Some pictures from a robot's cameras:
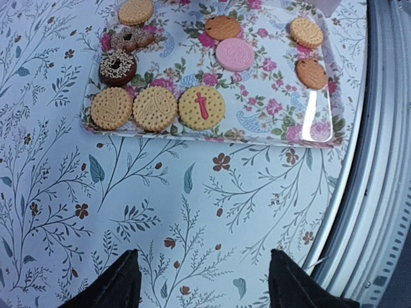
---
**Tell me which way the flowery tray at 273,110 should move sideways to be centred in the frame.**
left

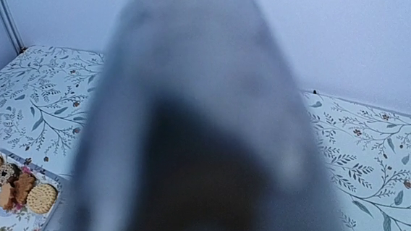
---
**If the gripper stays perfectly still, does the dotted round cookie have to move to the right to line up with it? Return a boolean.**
True

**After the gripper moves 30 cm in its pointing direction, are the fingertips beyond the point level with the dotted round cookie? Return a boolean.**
True

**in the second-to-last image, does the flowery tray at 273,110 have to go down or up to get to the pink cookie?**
up

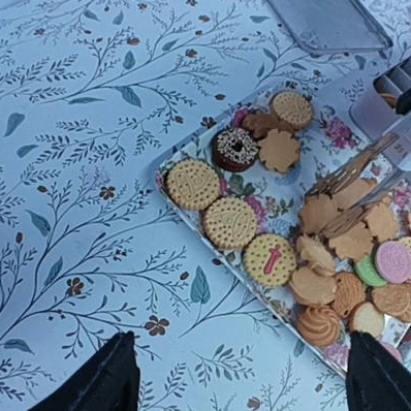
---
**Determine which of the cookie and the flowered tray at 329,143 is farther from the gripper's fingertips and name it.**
flowered tray

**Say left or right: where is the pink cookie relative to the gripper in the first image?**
right

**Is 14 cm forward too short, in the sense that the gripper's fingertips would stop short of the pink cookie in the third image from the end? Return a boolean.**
True

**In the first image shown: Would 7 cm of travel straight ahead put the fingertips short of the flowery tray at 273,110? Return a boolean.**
True

